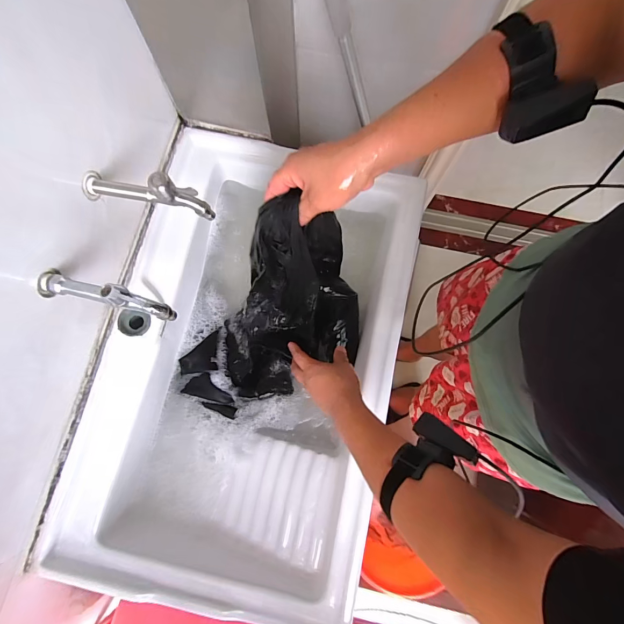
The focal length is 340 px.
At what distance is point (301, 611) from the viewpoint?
54.8cm

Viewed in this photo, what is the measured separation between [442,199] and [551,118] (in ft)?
4.502

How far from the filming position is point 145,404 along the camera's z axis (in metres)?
0.676

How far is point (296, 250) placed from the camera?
0.442 meters

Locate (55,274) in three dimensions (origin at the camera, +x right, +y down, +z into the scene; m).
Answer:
(-0.341, -0.051, 0.453)

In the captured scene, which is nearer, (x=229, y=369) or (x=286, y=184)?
(x=286, y=184)

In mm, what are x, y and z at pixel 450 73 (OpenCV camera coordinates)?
(132, -228, 325)

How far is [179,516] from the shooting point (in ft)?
2.140

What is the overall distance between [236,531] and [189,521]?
90mm

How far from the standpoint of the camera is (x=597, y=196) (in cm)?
151.0

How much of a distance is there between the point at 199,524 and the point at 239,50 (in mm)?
1019

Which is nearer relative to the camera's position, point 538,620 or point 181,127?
point 538,620

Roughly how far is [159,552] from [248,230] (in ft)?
2.041

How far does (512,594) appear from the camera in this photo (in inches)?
10.34

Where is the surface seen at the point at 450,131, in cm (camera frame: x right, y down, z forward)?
(13.5, -17.7, 33.5)

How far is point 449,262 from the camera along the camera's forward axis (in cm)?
148.9

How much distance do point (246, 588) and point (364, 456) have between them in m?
0.356

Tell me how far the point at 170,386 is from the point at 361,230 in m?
0.515

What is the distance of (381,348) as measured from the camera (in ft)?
2.192

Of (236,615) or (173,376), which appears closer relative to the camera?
(236,615)

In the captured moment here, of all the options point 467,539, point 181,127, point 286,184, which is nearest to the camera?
point 467,539

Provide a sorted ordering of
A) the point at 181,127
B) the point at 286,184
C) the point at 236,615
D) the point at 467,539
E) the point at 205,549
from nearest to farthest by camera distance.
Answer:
the point at 467,539 → the point at 286,184 → the point at 236,615 → the point at 205,549 → the point at 181,127

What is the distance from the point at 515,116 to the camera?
0.302 metres
